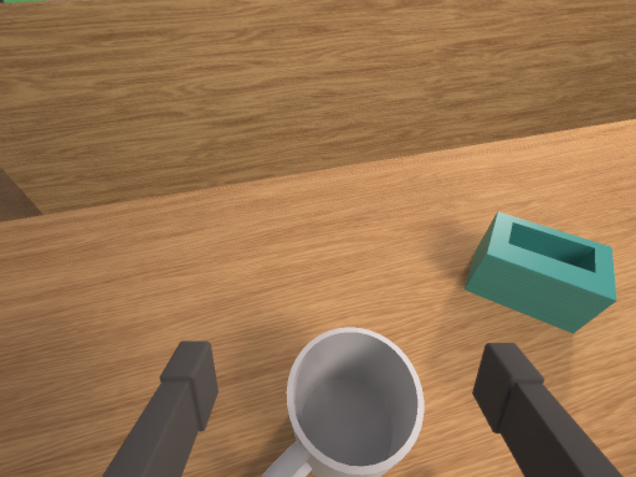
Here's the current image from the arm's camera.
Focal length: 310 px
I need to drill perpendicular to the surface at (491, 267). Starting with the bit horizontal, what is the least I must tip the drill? ~0 degrees
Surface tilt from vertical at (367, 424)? ~90 degrees
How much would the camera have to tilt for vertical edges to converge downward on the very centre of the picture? ~43 degrees
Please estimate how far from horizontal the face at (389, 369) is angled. ~90 degrees
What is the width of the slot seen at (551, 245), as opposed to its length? ~3cm
